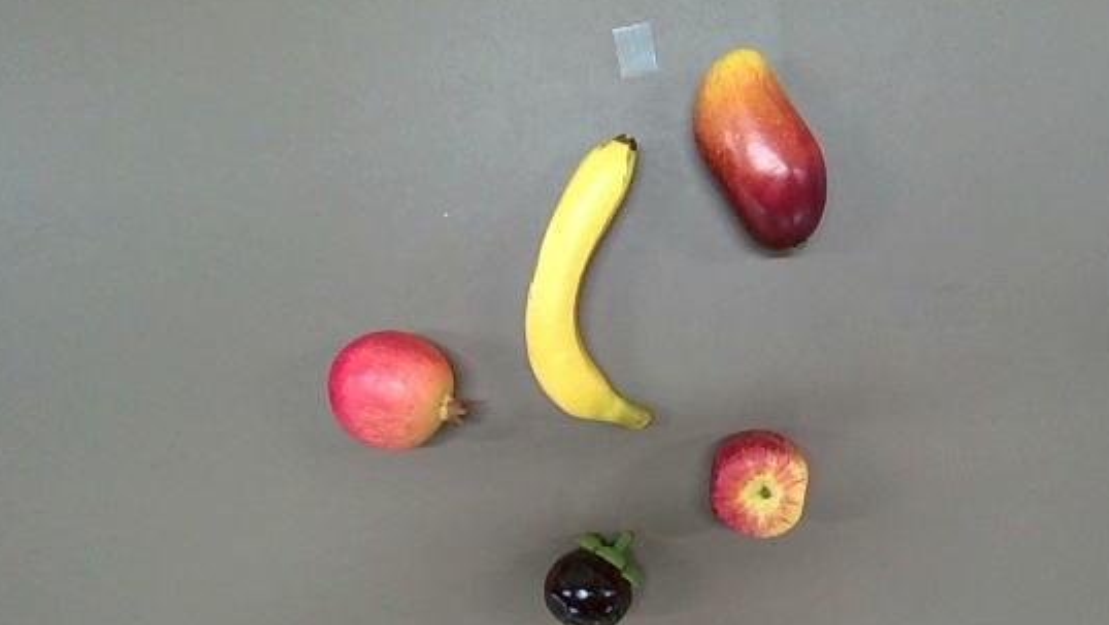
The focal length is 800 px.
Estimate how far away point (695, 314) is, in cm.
54.6
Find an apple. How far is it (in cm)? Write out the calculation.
Pixel: (761, 471)
Endpoints: (753, 534), (764, 430)
Size in pixels = √((764 - 753)² + (534 - 430)²) = 105 px
Real size ≈ 6.8 cm
Distance = focal length × real size / size in pixels = 800 × 6.8 / 105 = 51.8 cm
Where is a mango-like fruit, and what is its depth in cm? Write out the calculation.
Pixel: (761, 155)
Endpoints: (709, 69), (812, 234)
Size in pixels = √((812 - 709)² + (234 - 69)²) = 195 px
Real size ≈ 11.6 cm
Distance = focal length × real size / size in pixels = 800 × 11.6 / 195 = 47.6 cm
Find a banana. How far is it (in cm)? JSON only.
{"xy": [565, 372], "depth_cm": 52.2}
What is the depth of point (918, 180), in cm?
52.4
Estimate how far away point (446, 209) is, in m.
0.529
